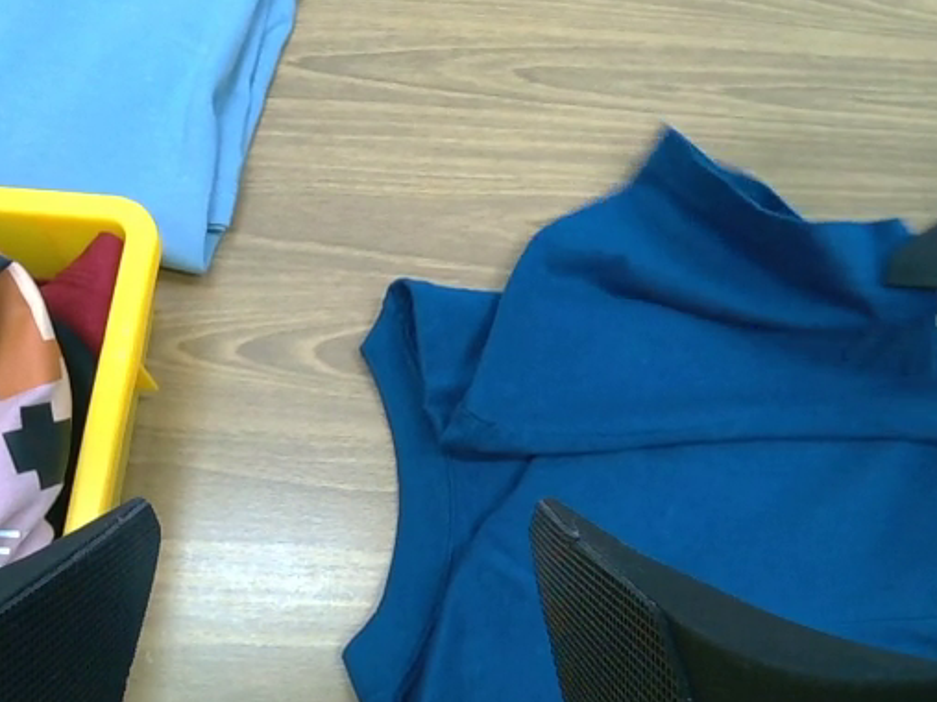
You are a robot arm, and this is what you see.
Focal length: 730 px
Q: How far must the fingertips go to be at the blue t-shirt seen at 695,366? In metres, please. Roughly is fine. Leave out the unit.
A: 0.25
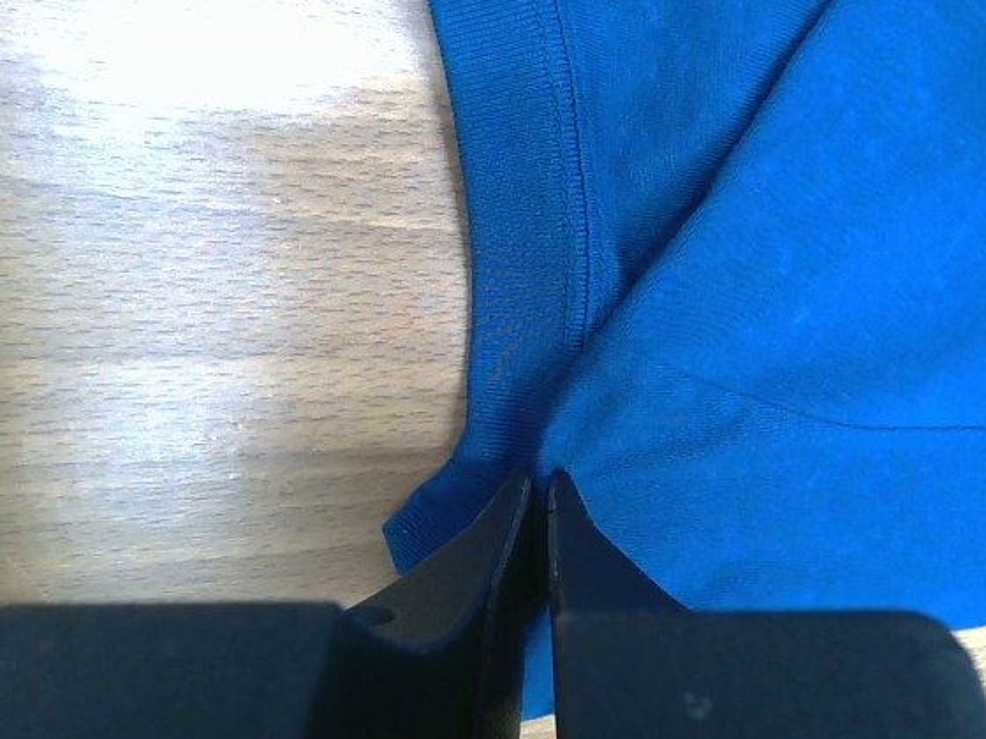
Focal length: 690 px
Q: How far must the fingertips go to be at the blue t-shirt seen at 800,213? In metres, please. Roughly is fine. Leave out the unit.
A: 0.08
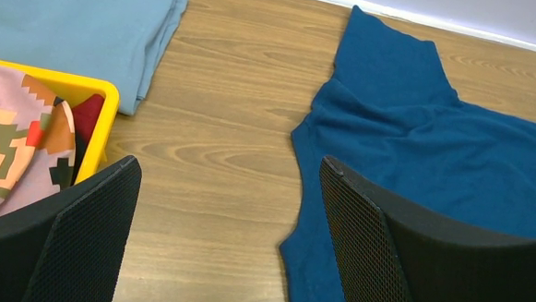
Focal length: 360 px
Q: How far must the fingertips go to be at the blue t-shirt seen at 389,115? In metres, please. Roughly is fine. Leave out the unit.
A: 0.40
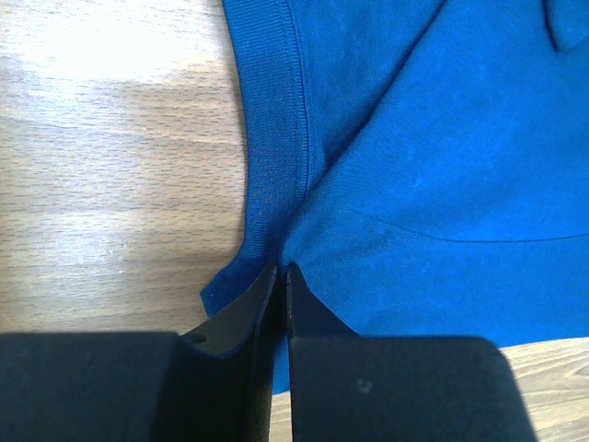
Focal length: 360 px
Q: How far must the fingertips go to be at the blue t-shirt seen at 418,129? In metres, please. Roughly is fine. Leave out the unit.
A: 0.08
